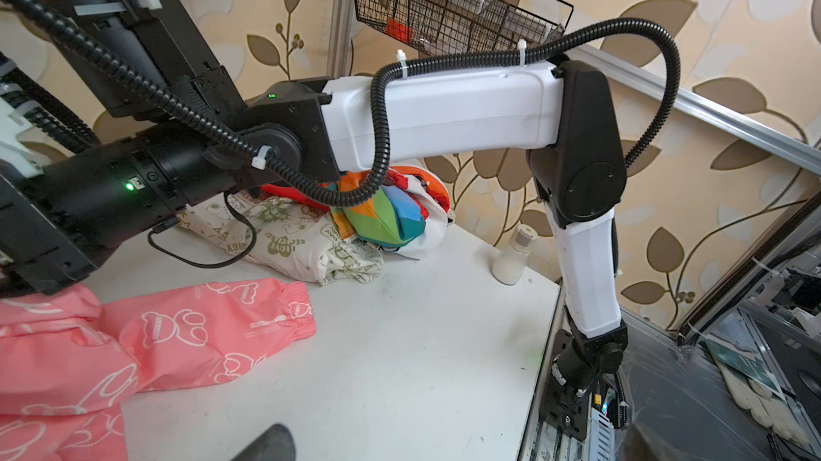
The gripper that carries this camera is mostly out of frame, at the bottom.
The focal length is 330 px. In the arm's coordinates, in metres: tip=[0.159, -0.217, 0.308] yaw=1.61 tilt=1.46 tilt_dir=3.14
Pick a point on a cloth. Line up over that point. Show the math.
Cloth: at (75, 352)
Going straight down, the gripper lands: below the picture
Error right in the picture ≈ -0.270 m
Error up in the picture ≈ 0.148 m
Picture right, in the arm's axes = (cos(yaw), sin(yaw)) = (cos(1.61), sin(1.61)) = (-0.039, 0.999)
Picture up, in the arm's axes = (-sin(yaw), cos(yaw)) = (-0.999, -0.039)
Move = error right * picture right + error up * picture up = -0.270 * (-0.039, 0.999) + 0.148 * (-0.999, -0.039) = (-0.137, -0.276) m
Target = tip + move = (0.159, -0.217) + (-0.137, -0.276) = (0.022, -0.493) m
Length of the move = sqrt((-0.137)^2 + (-0.276)^2) = 0.308 m
Lined up before moving (within 0.02 m)? 0.308 >= 0.02, so no
